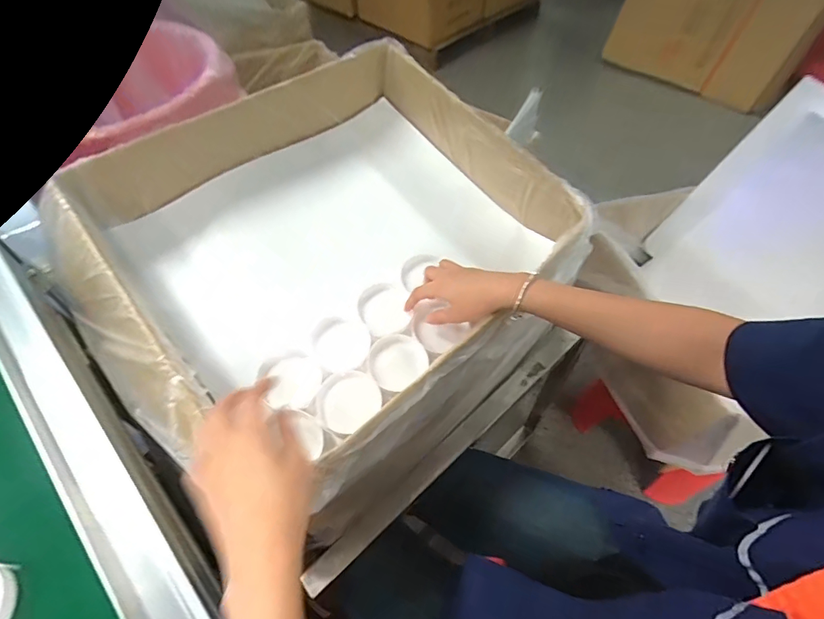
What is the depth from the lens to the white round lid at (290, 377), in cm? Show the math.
Edge pixels: (258, 376), (323, 376)
Actual span parallel to the image plane ≈ 8.2 cm
Apparent span = 323 − 258 = 65 px
Focal length ≈ 440 px
Depth = focal length × actual span ÷ apparent span = 440 × 8.2 ÷ 65 = 55.5 cm
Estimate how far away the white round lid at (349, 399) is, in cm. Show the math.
Edge pixels: (316, 404), (382, 404)
Actual span parallel to the image plane ≈ 8.0 cm
Apparent span = 382 − 316 = 66 px
Depth = focal length × actual span ÷ apparent span = 440 × 8.0 ÷ 66 = 53.3 cm
